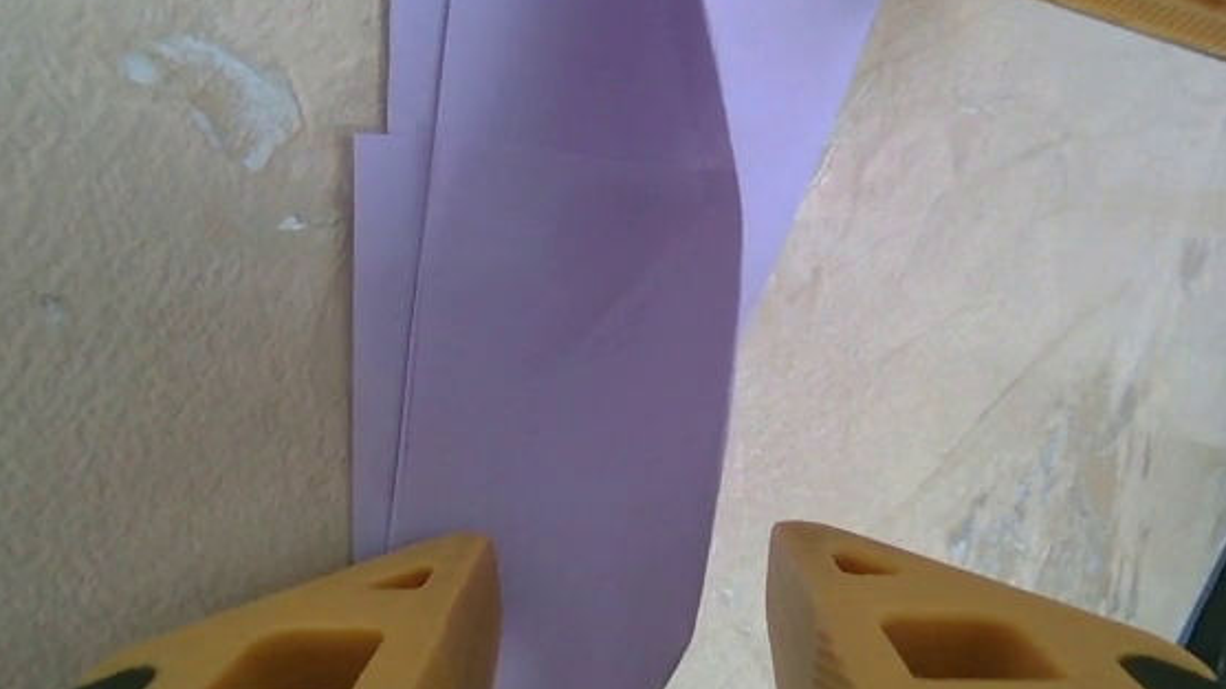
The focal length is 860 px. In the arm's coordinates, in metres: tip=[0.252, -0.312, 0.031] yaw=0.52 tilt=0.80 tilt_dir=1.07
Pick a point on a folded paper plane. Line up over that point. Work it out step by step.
Folded paper plane: at (562, 388)
Going straight down, the gripper lands at: (565, 533)
Gap right in the image ≈ 0.000 m
Gap up in the image ≈ 0.017 m
Image right, in the arm's axes = (cos(yaw), sin(yaw)) = (cos(0.52), sin(0.52)) = (0.868, 0.497)
Image up, in the arm's axes = (-sin(yaw), cos(yaw)) = (-0.497, 0.868)
Move = gap right · image right + gap up · image up = 0.000 · (0.868, 0.497) + 0.017 · (-0.497, 0.868) = (-0.008, 0.015) m
Goal = tip + move = (0.252, -0.312) + (-0.008, 0.015) = (0.244, -0.297) m
Distance to move = √((-0.008)² + 0.015²) = 0.017 m
Lined up already (within 0.02 m)? 0.017 < 0.02, so yes
